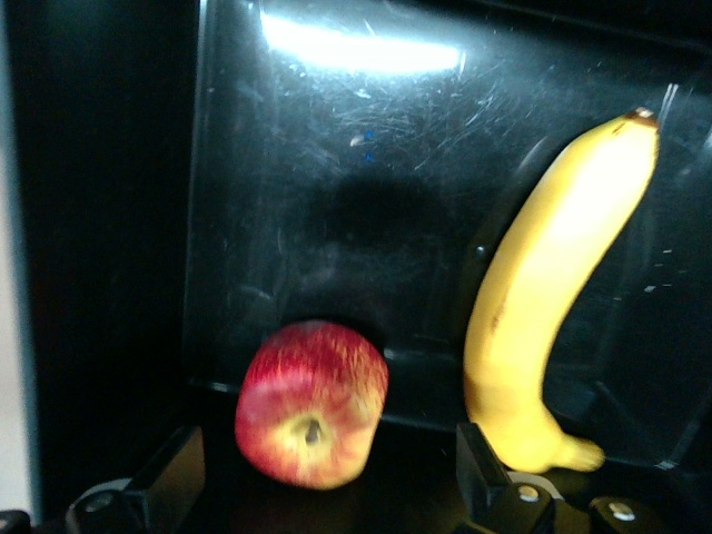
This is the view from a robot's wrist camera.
So how far away from us is the apple at (313, 403) in this picture? [cm] No need to be exact. Number only.
18
Need depth of the point at (220, 493) from the camera. [cm] No need to be exact. Number only.
19
In this image, is the point at (225, 236) over 10cm away from the camera? True or false?
true
The point at (120, 314) or the point at (664, 417), which one's closer?
point at (120, 314)
Estimate the distance from the camera to the point at (227, 175). [cm] No need to be exact. Number only.
21
